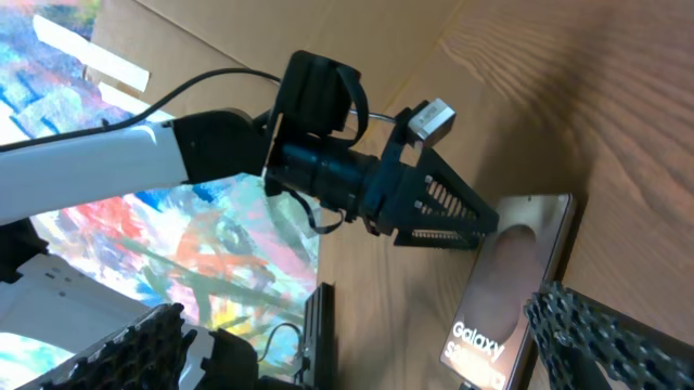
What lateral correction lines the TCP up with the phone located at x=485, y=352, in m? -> 0.105 to the right
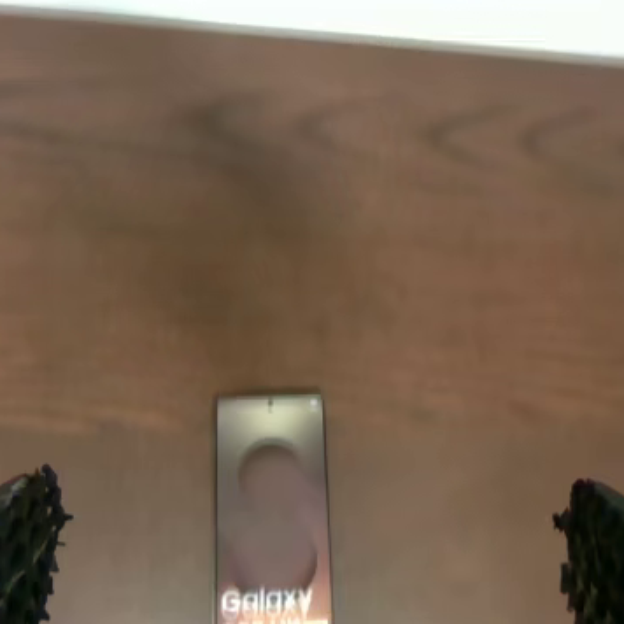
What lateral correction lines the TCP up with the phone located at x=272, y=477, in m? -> 0.035 to the left
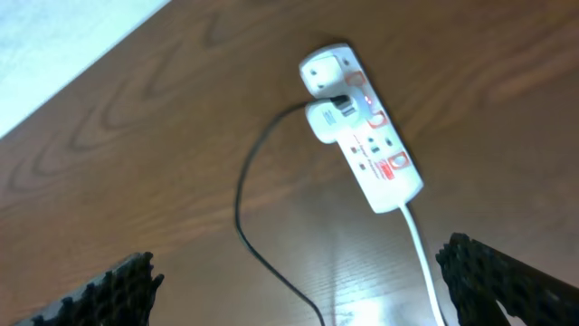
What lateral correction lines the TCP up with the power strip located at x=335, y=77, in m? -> 0.056 to the right
